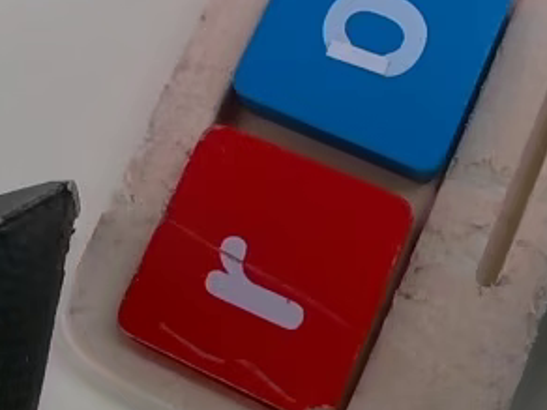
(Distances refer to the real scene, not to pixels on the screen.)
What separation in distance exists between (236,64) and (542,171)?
4.3cm

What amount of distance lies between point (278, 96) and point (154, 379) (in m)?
0.041

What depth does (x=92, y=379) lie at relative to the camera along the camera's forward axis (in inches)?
4.17

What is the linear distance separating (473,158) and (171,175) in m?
0.040

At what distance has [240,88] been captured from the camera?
0.099 meters

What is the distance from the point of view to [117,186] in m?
0.103

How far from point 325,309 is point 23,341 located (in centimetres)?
3.5

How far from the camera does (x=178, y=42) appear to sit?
0.384ft

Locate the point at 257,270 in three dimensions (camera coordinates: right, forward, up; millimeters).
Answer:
(-2, 94, -8)

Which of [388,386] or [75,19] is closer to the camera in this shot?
[388,386]

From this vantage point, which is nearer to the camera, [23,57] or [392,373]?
[392,373]

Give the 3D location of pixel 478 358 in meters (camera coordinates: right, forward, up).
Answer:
(0.025, 0.092, -0.019)

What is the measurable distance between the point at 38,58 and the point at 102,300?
44mm

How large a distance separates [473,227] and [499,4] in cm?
3.0

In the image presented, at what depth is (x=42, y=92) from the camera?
0.387 ft

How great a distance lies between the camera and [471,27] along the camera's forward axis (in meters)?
0.097

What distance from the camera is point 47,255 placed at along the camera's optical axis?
91 millimetres

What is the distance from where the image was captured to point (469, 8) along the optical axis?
9.8cm

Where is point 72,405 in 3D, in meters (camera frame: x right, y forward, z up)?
(-0.029, 0.106, -0.028)

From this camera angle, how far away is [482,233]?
0.095m

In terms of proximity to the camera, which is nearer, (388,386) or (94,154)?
(388,386)
